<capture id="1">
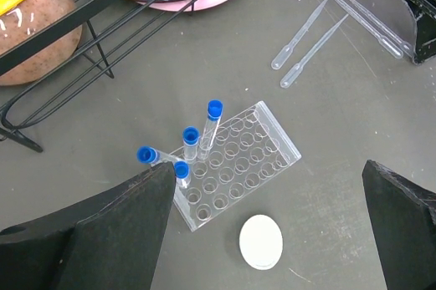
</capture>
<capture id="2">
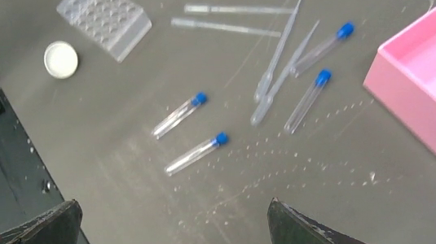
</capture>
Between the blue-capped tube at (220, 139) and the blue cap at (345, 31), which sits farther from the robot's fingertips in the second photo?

The blue cap

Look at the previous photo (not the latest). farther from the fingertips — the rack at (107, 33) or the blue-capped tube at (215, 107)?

The rack

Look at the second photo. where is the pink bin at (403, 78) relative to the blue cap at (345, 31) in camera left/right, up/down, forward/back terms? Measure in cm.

Right by 1.2 centimeters, down by 7.8 centimeters, back by 8.1 centimeters

